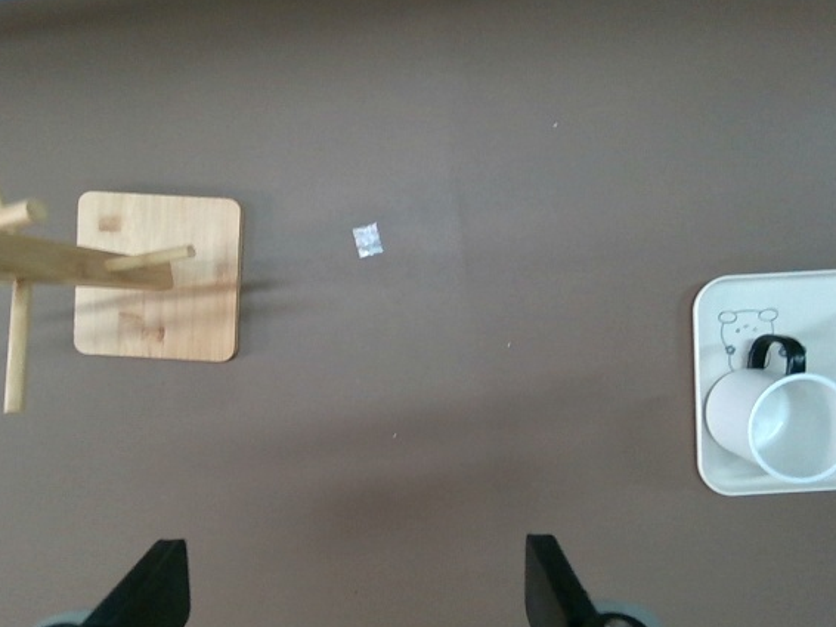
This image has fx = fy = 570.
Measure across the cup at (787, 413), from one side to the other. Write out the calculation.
Actual span ≈ 9.6 cm
Opposite edges: (744, 457), (824, 377)
Apparent span = √((824 − 744)² + (457 − 377)²) = 113 px
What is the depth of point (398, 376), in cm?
57.4
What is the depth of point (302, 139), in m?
0.565
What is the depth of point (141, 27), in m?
0.561
